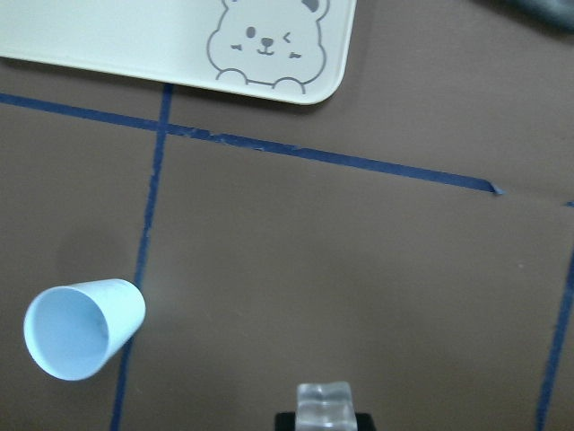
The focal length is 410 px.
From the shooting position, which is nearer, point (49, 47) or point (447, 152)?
point (447, 152)

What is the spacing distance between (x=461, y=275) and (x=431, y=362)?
3.36 inches

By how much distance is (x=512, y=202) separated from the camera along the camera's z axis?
36.8 centimetres

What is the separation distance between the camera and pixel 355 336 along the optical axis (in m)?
0.390

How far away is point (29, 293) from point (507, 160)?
0.483 m

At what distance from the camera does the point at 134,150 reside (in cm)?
40.6

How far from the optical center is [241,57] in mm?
388

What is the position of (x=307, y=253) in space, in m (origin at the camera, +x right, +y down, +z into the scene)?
(0.018, 0.037, 0.392)

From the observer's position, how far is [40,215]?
42.1 cm

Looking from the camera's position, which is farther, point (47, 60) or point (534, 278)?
point (47, 60)

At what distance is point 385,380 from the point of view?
38.9 centimetres

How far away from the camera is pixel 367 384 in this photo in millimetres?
391

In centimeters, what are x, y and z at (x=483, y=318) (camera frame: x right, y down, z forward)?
(17.7, 9.4, 37.6)

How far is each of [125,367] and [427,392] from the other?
0.296 metres

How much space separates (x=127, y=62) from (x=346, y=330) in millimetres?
332

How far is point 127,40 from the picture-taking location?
0.400 metres

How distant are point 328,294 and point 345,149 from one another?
0.137 m

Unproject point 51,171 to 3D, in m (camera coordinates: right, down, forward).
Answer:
(-0.238, -0.043, 0.417)

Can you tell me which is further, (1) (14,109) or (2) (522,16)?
(1) (14,109)

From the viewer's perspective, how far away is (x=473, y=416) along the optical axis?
381mm

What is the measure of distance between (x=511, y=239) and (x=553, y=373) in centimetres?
12.6
